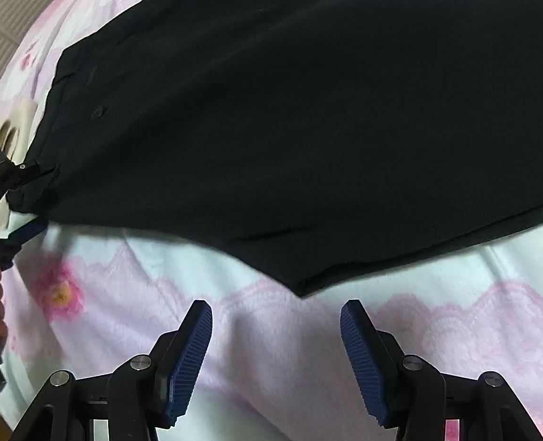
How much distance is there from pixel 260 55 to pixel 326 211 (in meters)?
0.109

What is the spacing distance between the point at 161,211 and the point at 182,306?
0.059m

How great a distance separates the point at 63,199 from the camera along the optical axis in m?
0.204

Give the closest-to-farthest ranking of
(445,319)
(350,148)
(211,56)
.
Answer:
(445,319) < (350,148) < (211,56)

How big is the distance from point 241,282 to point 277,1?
215mm

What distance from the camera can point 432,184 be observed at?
128 millimetres

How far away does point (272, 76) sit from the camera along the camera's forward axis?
16.5 centimetres

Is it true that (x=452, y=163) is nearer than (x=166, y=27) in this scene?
Yes

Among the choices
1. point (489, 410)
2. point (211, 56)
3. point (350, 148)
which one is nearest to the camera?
point (489, 410)

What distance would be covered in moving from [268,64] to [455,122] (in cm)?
11.7

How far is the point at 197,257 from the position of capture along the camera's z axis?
0.531 ft

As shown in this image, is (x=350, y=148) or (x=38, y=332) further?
(x=38, y=332)

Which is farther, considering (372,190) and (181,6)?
(181,6)

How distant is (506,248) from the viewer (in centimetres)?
11.5

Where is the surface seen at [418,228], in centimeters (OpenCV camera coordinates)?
(7.1, 0.3, 12.9)

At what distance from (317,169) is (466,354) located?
0.122m

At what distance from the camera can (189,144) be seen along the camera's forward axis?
17.6 cm

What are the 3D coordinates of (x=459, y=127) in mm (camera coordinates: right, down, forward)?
(103, -52, 131)

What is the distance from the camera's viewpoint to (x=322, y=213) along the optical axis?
0.468 feet

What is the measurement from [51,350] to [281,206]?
24.6cm

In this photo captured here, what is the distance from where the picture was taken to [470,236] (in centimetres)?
12.2

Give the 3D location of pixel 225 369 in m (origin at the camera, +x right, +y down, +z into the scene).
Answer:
(-0.025, 0.080, 0.142)

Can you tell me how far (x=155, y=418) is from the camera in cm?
6.1
